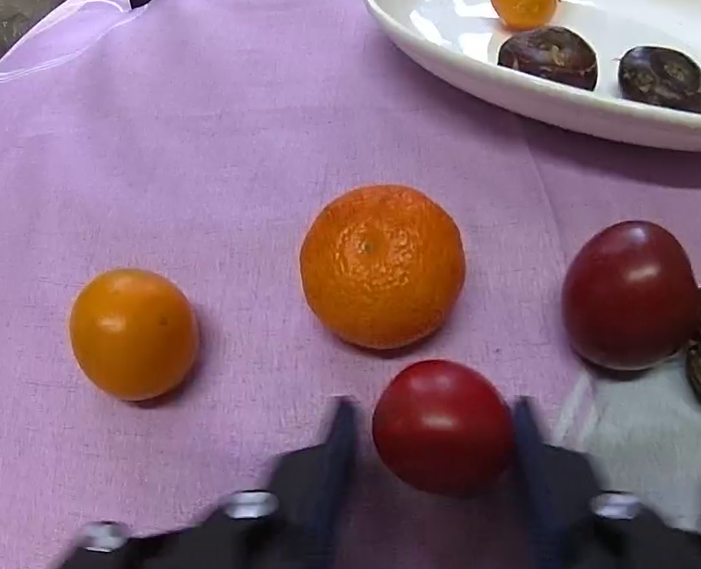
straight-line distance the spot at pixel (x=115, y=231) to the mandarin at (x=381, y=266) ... 12 cm
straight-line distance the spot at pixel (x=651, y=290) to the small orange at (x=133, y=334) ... 13 cm
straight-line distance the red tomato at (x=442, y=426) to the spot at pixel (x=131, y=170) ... 17 cm
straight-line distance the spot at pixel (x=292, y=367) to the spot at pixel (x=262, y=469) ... 3 cm
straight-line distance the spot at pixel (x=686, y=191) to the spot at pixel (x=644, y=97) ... 4 cm
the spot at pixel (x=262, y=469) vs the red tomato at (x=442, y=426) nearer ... the red tomato at (x=442, y=426)
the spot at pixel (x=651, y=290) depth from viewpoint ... 10 cm
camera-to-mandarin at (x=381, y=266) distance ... 12 cm
